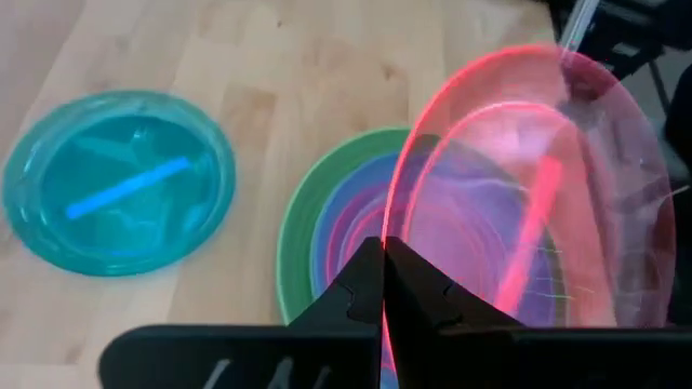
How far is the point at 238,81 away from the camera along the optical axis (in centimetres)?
34.2

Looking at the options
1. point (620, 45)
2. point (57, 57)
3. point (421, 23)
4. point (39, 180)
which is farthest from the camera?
point (620, 45)

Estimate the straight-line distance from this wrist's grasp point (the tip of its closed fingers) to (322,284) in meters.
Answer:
0.15

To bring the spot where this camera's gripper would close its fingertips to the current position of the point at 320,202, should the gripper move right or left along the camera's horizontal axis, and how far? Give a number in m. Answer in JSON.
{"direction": "left", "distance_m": 0.033}

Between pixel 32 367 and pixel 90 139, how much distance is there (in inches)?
6.58

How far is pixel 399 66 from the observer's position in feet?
1.35

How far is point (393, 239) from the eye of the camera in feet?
0.34

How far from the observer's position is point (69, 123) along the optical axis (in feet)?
0.92

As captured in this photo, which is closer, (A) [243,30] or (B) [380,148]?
(B) [380,148]

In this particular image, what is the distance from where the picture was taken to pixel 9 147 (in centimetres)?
26.4

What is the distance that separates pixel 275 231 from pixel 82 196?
0.15 metres

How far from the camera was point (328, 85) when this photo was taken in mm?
371

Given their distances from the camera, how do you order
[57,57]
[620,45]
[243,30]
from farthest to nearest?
1. [620,45]
2. [243,30]
3. [57,57]

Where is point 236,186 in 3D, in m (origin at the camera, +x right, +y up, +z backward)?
(-0.097, 0.011, -0.303)

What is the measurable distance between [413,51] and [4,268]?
432mm

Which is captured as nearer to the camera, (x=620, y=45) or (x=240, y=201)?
(x=240, y=201)

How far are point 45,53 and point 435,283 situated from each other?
38.6 centimetres

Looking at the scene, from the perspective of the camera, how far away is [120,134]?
0.29 metres

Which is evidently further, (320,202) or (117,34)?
(117,34)

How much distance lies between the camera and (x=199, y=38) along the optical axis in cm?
34.8

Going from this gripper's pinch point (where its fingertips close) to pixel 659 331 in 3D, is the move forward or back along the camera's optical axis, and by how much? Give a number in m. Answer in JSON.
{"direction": "back", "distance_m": 0.075}

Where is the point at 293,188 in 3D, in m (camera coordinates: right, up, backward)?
(-0.050, 0.009, -0.317)

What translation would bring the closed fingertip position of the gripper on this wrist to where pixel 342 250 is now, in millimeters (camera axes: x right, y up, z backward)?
(-15, -21, -161)

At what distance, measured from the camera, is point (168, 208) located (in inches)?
11.01

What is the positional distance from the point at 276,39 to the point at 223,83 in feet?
0.27

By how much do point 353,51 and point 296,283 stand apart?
0.28 m

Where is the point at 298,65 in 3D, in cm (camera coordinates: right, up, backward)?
(-5.3, 14.1, -37.1)
